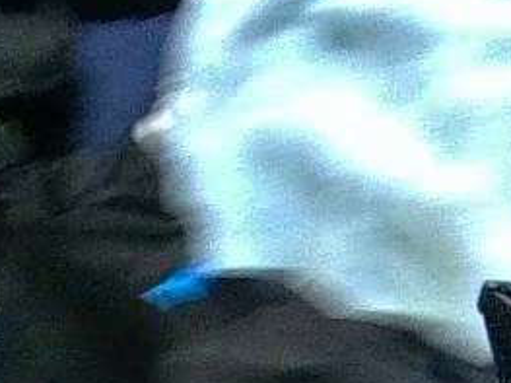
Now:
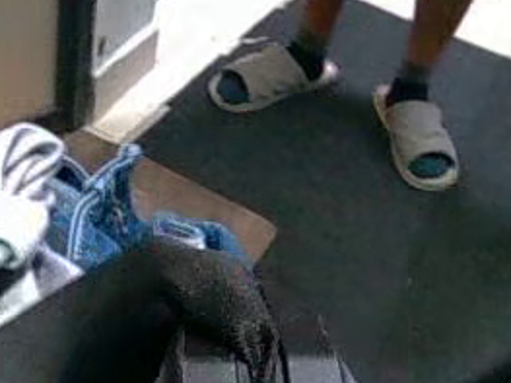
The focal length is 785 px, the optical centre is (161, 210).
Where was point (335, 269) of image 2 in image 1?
out of view
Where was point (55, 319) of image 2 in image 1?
on the gripper
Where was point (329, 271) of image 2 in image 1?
out of view
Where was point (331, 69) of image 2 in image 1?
out of view
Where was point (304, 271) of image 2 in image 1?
out of view
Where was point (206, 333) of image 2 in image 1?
on the gripper
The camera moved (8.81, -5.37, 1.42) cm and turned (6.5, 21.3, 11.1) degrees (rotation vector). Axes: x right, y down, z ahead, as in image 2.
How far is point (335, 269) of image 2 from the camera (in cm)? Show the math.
Same point in image 1: out of view, so can't triangulate
Depth by eye: about 111.0 cm
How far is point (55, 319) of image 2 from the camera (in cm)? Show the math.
Same point in image 1: it moves with the camera, so can't triangulate
Depth by eye: about 11.9 cm
